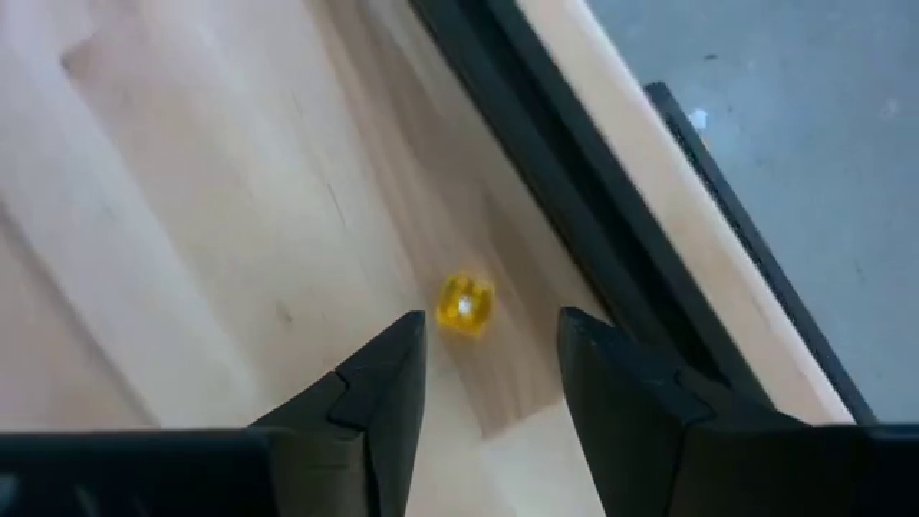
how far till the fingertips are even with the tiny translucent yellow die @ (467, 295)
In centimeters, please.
1.8 centimeters
